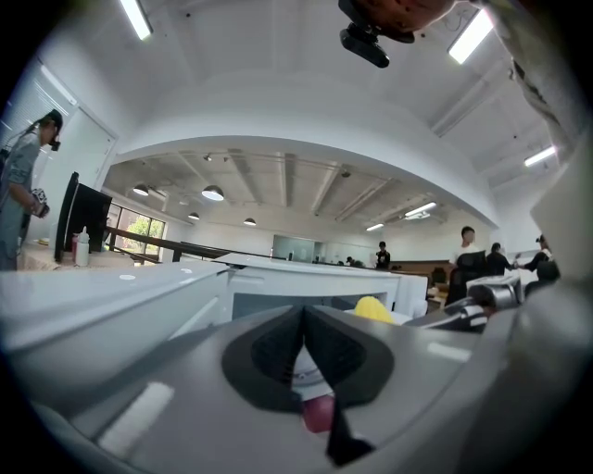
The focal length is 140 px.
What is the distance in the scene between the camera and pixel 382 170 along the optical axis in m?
1.384

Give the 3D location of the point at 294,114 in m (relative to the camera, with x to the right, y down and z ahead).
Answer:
(-0.036, -1.299, 1.198)

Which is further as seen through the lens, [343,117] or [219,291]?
[343,117]

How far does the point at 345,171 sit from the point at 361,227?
261.1 centimetres

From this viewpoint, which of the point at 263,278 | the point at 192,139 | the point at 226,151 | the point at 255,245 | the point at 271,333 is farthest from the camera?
the point at 255,245

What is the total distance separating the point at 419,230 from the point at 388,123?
423.7 cm

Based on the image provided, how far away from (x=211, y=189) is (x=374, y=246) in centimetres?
515.6

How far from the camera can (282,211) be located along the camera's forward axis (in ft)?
14.814

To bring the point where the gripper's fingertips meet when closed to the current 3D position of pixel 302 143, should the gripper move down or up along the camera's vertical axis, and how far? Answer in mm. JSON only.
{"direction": "up", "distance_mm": 971}

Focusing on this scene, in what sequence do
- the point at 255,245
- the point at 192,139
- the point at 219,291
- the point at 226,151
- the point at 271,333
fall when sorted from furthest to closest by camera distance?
1. the point at 255,245
2. the point at 226,151
3. the point at 192,139
4. the point at 219,291
5. the point at 271,333

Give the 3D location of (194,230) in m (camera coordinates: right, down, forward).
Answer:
(-3.460, -0.196, 4.053)

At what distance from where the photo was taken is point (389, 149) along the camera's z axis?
1.264 m

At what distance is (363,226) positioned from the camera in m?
4.707

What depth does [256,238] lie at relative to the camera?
433.2 centimetres

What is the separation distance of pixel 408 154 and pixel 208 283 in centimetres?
212.3

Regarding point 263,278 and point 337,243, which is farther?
point 337,243

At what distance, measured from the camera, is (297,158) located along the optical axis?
2.778 metres

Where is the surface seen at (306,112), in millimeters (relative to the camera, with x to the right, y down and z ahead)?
(92, -1338, 1205)

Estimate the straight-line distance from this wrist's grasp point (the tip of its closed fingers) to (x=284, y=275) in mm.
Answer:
54

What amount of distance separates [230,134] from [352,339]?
171.5 cm

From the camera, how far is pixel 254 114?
1179mm

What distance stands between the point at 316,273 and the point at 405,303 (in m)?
0.231

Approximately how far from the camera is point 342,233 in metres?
4.642

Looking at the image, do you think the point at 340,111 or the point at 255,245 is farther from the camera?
the point at 255,245

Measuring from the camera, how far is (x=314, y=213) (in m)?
4.584

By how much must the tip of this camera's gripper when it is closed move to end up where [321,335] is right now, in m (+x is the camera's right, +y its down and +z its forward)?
(0.008, 0.014, -0.028)

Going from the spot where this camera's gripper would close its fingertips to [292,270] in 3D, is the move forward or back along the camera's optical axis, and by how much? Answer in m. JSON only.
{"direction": "forward", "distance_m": 0.052}
